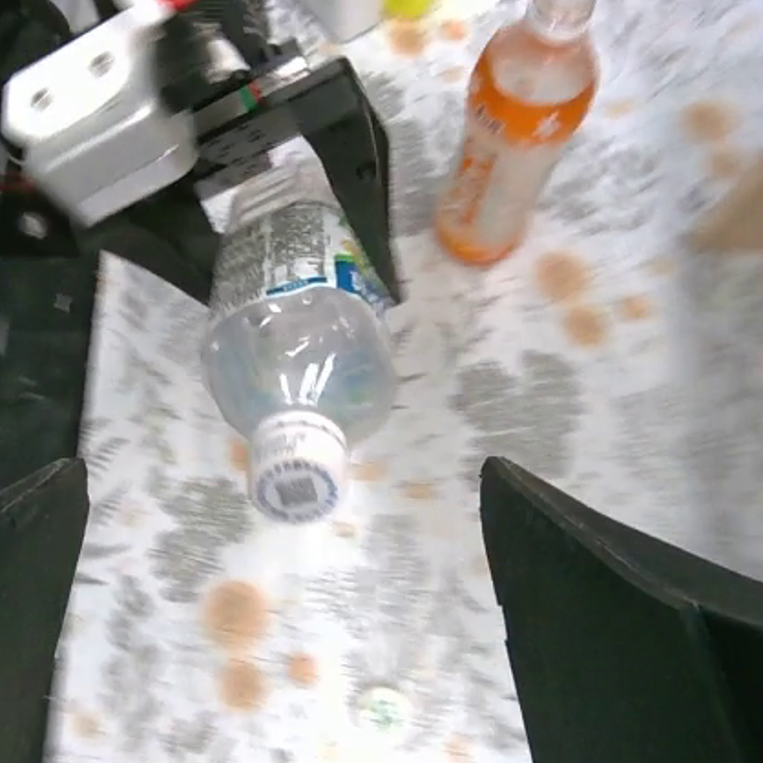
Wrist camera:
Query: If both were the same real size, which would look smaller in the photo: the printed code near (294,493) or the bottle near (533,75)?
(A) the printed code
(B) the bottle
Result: B
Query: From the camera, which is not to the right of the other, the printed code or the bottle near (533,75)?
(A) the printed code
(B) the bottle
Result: A
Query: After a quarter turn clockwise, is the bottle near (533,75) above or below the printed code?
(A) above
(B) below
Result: B
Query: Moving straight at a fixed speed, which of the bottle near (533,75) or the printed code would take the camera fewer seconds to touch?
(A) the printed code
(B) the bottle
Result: A
